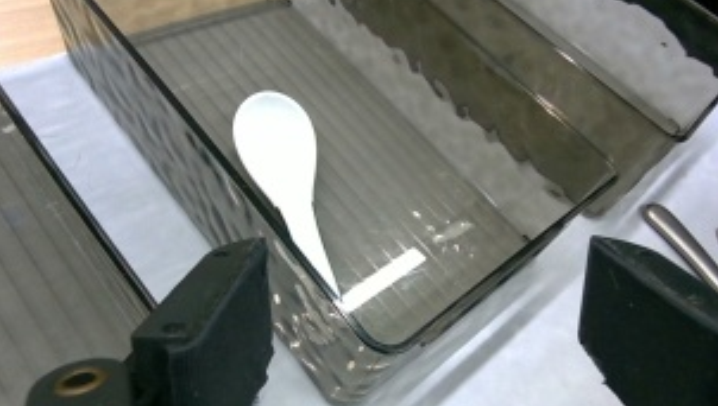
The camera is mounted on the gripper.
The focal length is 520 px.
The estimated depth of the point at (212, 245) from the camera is 24.6cm.
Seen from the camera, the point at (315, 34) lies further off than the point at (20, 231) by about 12.8cm.
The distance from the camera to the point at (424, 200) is 29.6cm.
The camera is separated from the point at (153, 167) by 26.7cm.
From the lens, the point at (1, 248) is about 23.0cm away.
